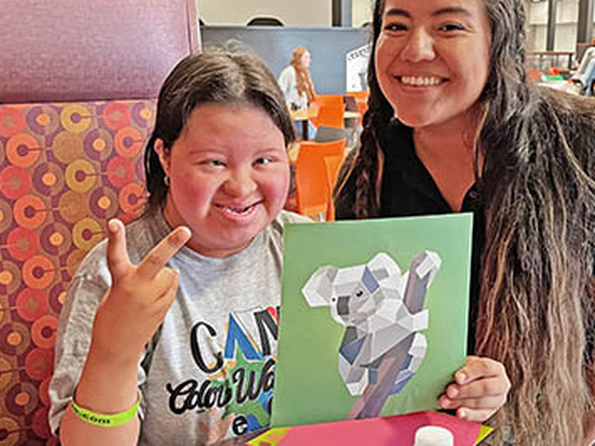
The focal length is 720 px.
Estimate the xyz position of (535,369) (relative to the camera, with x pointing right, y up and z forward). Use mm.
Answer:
(421, -260, 1230)

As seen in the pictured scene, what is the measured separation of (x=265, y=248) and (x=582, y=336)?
60cm

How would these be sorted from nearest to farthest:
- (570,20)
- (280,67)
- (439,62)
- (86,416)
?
1. (86,416)
2. (439,62)
3. (280,67)
4. (570,20)

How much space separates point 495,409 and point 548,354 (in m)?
0.28

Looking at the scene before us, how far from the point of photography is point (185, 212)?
1119mm

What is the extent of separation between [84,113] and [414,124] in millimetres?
651

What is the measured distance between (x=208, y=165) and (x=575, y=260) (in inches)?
26.7

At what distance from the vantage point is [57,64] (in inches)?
57.0

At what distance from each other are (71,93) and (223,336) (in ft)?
2.03

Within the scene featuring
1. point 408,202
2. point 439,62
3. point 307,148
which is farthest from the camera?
point 307,148

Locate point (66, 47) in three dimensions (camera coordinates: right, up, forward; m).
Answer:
(-0.45, 0.34, 1.45)

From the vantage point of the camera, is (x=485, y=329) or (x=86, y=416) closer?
(x=86, y=416)

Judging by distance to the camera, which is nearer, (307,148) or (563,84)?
(307,148)

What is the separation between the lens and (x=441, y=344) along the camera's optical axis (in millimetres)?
942

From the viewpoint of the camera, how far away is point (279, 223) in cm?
132

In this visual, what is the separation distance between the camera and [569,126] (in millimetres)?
1313

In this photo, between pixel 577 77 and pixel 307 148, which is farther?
pixel 577 77

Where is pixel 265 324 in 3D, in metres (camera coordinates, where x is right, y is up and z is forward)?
(-0.05, -0.17, 1.22)

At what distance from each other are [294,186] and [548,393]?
9.76ft

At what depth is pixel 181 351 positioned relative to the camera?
1.15 meters

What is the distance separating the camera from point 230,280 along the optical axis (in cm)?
121

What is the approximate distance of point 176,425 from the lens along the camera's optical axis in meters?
1.15

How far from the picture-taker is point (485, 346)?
1.25 meters
